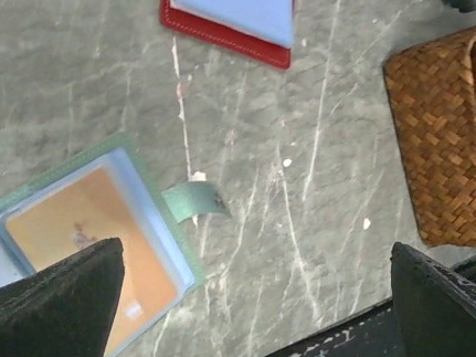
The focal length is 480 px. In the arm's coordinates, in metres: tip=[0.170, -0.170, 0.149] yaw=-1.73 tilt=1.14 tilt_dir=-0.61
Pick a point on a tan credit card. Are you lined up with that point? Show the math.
Tan credit card: at (82, 214)
Spot straight below the gripper: (79, 239)
Error right in the picture ≈ -0.004 m
Error up in the picture ≈ 0.014 m
Picture right, in the arm's axes = (cos(yaw), sin(yaw)) = (cos(-1.73), sin(-1.73)) = (-0.159, -0.987)
Picture up, in the arm's axes = (-sin(yaw), cos(yaw)) = (0.987, -0.159)
Move = error right × picture right + error up × picture up = -0.004 × (-0.159, -0.987) + 0.014 × (0.987, -0.159) = (0.014, 0.002) m
New position = tip + move = (0.170, -0.170) + (0.014, 0.002) = (0.184, -0.168) m
Length of the move = √(0.014² + 0.002²) = 0.014 m
Lined up (within 0.02 m)? 0.014 < 0.02, so yes
